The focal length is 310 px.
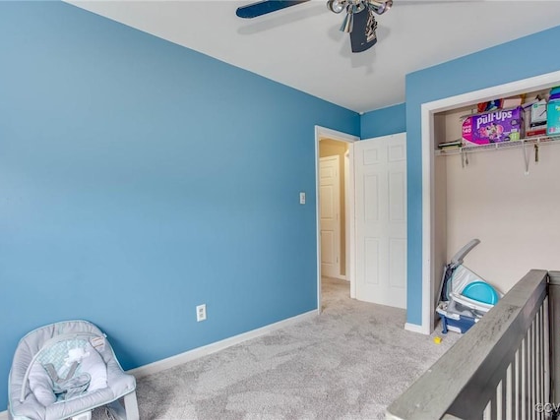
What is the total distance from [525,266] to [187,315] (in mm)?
3008

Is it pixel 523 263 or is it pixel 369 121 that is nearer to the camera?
pixel 523 263

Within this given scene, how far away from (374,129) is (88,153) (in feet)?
10.4

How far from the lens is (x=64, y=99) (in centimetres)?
186

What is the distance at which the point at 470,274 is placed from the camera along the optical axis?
9.39 ft

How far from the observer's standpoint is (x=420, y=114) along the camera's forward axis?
2.80 meters

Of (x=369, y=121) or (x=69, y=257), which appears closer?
(x=69, y=257)

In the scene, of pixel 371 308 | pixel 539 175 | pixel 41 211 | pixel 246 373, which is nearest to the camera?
pixel 41 211

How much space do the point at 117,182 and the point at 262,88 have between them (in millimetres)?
1573

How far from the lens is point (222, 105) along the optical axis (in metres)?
2.62

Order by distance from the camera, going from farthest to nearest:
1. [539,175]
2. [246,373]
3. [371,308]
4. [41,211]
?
[371,308], [539,175], [246,373], [41,211]

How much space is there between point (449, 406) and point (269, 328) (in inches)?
101

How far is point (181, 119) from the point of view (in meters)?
2.37

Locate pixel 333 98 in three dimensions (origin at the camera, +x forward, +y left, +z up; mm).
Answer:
(3497, -596, 1250)

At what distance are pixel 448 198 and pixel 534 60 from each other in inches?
56.2

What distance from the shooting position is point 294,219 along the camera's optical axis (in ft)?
10.5

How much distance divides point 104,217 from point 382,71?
2552 millimetres

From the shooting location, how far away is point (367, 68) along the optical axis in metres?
2.74

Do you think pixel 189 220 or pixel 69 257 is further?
pixel 189 220

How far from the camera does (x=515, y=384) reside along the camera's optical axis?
923mm

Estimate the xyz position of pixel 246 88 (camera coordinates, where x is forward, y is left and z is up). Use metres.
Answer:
(2.79, 0.30, 1.09)

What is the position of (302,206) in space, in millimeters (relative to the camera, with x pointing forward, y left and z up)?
(3286, -238, 42)

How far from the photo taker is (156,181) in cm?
224
